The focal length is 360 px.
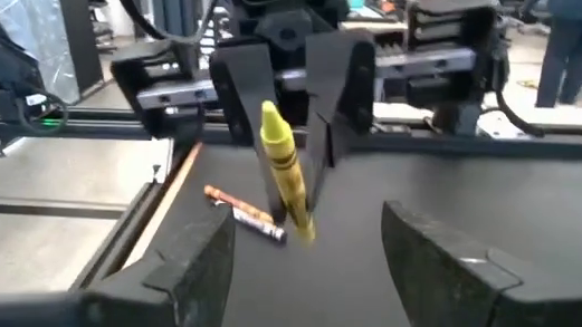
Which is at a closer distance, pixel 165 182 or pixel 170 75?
pixel 170 75

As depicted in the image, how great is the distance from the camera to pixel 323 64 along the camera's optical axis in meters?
0.16

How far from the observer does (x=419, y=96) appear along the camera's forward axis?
0.20 meters

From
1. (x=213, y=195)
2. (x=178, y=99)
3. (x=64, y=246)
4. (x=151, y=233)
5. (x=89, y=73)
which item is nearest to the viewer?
(x=178, y=99)

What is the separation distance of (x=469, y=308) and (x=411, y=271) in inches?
0.94

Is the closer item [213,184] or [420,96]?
[420,96]

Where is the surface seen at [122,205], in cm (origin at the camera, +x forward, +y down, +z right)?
(173.5, 20.6, -82.0)

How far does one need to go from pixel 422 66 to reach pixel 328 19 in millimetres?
51

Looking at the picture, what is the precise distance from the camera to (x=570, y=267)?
30.4 centimetres

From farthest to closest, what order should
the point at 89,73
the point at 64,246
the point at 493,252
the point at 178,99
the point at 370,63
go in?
the point at 89,73, the point at 64,246, the point at 178,99, the point at 370,63, the point at 493,252

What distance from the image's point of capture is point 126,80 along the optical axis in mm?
182

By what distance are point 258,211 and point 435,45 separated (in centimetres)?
21.8

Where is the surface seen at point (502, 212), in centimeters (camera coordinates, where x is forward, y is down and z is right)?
(36.9, 4.8, 20.7)

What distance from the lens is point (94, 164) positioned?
6.843ft

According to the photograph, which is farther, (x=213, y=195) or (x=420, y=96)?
(x=213, y=195)

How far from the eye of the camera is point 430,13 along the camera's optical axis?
0.17 m

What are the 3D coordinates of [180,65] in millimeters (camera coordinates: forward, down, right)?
(185, -51, -57)

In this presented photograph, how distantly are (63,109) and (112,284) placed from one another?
0.55 m

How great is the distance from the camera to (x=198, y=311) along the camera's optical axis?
71mm

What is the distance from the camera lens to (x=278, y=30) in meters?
0.17

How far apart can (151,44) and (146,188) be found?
0.750 feet

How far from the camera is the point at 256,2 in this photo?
0.18m

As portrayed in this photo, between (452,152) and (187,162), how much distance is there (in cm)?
34.0
